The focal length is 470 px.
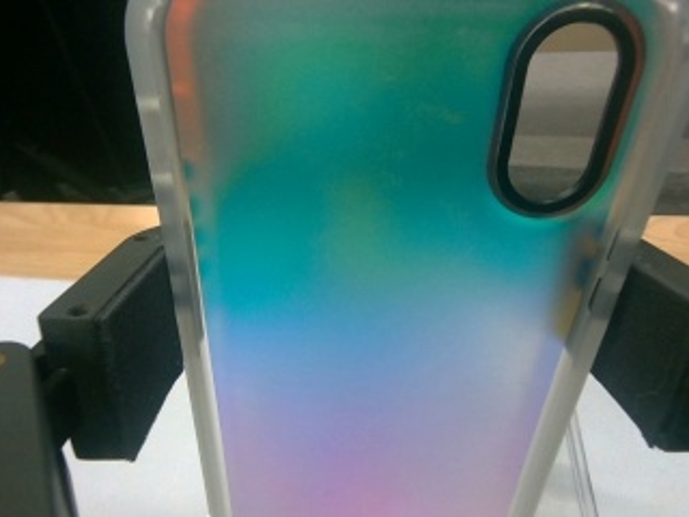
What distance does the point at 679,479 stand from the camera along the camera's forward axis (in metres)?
0.18

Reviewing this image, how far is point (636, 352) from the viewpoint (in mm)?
78

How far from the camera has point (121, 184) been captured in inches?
56.45

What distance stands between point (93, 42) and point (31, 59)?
0.514ft

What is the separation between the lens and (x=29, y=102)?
3.979 ft

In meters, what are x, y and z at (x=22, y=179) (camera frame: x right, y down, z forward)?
(-0.923, -0.225, 1.321)

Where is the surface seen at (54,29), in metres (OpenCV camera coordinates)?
(-0.705, -0.558, 1.123)

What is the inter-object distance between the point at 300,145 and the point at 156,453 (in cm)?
19.9

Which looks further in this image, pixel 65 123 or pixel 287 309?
pixel 65 123

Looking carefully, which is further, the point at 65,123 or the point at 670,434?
the point at 65,123

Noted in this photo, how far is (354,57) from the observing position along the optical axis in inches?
2.49

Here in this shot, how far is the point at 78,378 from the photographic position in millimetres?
67

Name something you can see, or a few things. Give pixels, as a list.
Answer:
- iridescent teal-to-pink phone case (392, 268)

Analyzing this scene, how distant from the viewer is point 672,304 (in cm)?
7.2

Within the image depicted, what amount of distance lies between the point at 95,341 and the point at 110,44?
1372mm

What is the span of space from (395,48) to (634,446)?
0.666 ft

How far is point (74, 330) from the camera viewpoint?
6.5 cm

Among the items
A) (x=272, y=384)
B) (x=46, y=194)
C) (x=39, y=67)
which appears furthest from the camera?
(x=46, y=194)
